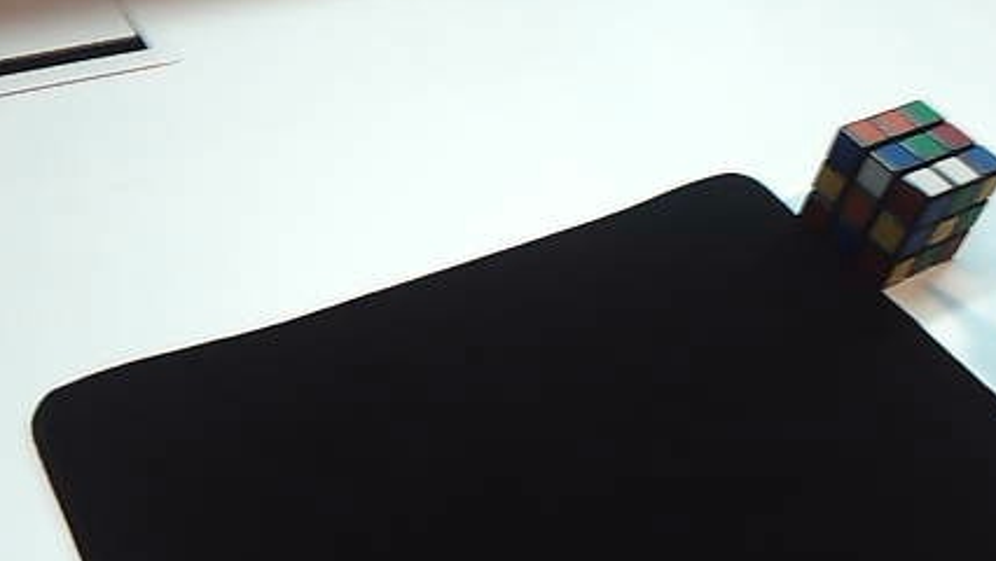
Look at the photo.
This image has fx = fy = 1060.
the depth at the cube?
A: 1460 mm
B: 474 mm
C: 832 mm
B
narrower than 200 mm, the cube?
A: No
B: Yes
B
